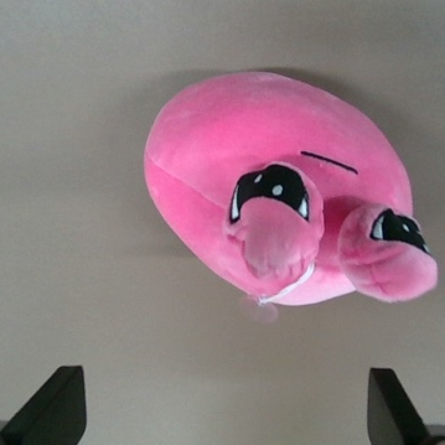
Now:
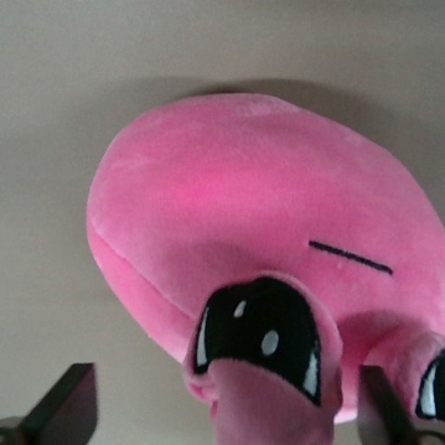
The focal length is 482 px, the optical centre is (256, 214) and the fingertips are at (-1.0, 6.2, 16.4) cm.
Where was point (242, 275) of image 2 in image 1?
[258, 168]
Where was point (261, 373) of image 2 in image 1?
[273, 201]
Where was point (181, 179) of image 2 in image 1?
[216, 118]
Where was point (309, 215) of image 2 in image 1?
[300, 134]
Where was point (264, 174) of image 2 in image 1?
[270, 111]
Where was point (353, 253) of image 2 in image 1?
[330, 158]
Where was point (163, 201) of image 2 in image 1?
[203, 134]
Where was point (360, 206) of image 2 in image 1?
[334, 130]
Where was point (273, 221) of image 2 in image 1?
[276, 139]
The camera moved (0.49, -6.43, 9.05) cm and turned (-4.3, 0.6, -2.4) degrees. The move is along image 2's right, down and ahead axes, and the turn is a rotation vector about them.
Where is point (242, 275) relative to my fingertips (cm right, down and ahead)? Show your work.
In image 1: (258, 168)
Lens distortion: small
Without the rotation = (258, 168) rotated by (4.3, -0.6, 2.4) degrees = (256, 131)
Shift in y = 131 - 275 = -144 px
Pixels from centre = 131 - 214 = -83 px
Depth = (focal length * move down - pixels from centre * move ahead) / shift = (482 * (-6.43) - (-83) * 9.05) / (-144) = (-3099.26 - (-751.15)) / (-144) = -2348.11 / (-144) = 16.3 cm
Right of the camera = (x - centre x) * depth / focal length = (242 - 256) * 16.3 / 482 = -0.5 cm
Down from the camera = (y - centre y) * depth / focal length = (275 - 214) * 16.3 / 482 = 2.1 cm
Offset = (right, down, depth) - fingertips = (-0.5, 2.1, 16.3) - (-1.0, 6.2, 16.4) = (0.5, -4.1, -0.1) cm
Between the fingers? no
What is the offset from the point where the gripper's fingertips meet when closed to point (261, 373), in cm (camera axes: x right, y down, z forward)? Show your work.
In image 1: (273, 201)
Lens distortion: small
Without the rotation = (273, 201) rotated by (4.3, -0.6, 2.4) degrees = (269, 165)
Shift in y = 165 - 373 = -208 px
Pixels from centre = 165 - 214 = -49 px
Depth = (focal length * move down - pixels from centre * move ahead) / shift = (482 * (-6.43) - (-49) * 9.05) / (-208) = (-3099.26 - (-443.45)) / (-208) = -2655.81 / (-208) = 12.8 cm
Right of the camera = (x - centre x) * depth / focal length = (261 - 256) * 12.8 / 482 = 0.1 cm
Down from the camera = (y - centre y) * depth / focal length = (373 - 214) * 12.8 / 482 = 4.2 cm
Offset = (right, down, depth) - fingertips = (0.1, 4.2, 12.8) - (-1.0, 6.2, 16.4) = (1.1, -2.0, -3.6) cm
Between the fingers? no
